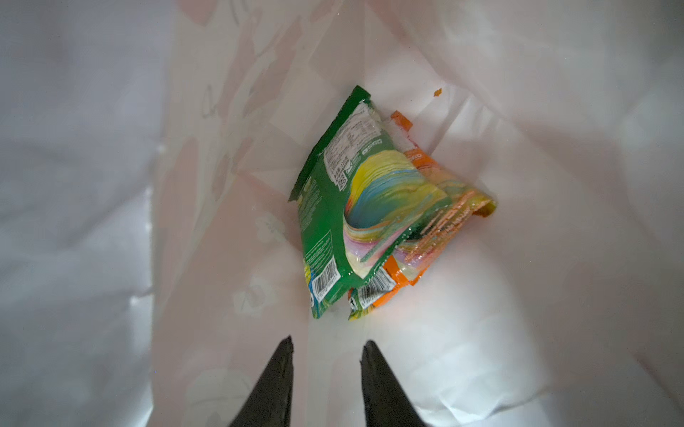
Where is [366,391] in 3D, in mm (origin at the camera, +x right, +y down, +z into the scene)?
(13, 54, 77)

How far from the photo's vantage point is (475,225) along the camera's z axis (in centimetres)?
15.4

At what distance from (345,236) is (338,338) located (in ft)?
0.292

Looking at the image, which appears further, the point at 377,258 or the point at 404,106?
the point at 404,106

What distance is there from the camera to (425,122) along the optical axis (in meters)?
0.223

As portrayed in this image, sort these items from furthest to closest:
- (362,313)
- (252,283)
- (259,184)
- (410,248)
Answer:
(259,184), (252,283), (362,313), (410,248)

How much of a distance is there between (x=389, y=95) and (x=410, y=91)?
0.069 ft

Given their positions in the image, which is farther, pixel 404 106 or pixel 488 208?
pixel 404 106

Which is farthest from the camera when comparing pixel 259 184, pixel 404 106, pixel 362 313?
pixel 259 184

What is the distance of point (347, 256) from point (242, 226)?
118 mm

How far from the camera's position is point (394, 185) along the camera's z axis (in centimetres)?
15.3

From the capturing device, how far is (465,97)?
0.197 meters

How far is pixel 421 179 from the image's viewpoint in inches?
5.98

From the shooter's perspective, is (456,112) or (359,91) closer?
(456,112)

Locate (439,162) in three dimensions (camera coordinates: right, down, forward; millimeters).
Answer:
(96, -41, 204)

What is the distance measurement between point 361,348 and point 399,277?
67 millimetres

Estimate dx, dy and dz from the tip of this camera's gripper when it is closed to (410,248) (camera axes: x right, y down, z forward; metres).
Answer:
(0.059, -0.027, 0.072)

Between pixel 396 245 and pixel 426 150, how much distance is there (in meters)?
0.104

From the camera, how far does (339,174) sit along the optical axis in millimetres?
203

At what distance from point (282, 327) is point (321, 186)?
0.400 feet

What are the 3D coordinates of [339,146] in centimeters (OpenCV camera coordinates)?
(1.0, -5.7, 21.4)

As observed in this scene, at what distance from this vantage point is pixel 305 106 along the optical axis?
0.775 feet

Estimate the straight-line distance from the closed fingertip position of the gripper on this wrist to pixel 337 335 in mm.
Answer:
122

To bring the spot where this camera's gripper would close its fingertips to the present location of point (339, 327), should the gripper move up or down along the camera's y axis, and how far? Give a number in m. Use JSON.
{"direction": "down", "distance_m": 0.042}

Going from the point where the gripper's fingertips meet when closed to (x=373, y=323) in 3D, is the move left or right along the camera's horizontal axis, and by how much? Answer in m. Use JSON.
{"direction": "right", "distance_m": 0.038}

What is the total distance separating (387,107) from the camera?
250 mm

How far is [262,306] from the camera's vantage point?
8.18 inches
